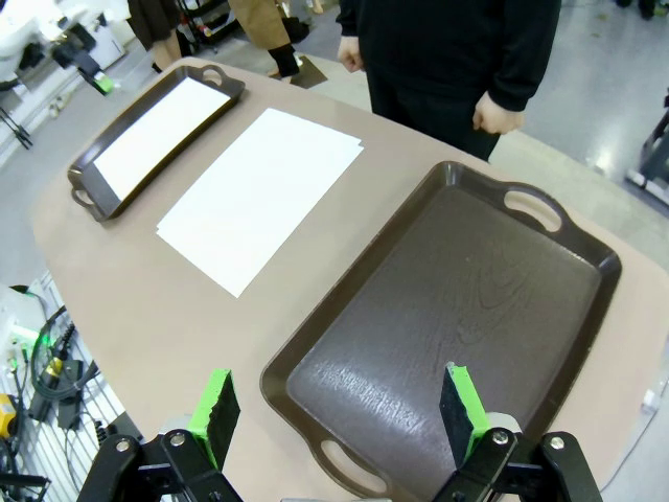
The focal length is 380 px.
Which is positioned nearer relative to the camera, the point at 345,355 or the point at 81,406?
the point at 345,355

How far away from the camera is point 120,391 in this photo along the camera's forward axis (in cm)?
52.1

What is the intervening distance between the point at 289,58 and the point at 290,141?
63.41 inches

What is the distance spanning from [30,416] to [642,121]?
8.486 feet

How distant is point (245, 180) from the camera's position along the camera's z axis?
629 mm

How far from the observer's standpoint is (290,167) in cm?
60.8

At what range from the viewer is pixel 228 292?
0.540m

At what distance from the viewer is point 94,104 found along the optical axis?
2673 millimetres

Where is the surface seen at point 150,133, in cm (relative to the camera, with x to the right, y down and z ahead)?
(-38.0, -27.6, 72.2)

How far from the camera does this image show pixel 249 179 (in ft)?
2.057

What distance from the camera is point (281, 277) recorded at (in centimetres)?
51.7

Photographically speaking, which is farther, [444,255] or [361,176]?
[361,176]

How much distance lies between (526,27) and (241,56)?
2345mm

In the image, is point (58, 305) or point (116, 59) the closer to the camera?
point (58, 305)

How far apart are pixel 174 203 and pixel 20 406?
617 mm

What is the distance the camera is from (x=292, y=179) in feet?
1.950

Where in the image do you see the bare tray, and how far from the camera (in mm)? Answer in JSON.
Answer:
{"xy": [450, 303], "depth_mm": 419}

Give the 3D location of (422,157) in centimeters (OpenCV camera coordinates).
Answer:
(13.6, -15.2, 52.5)
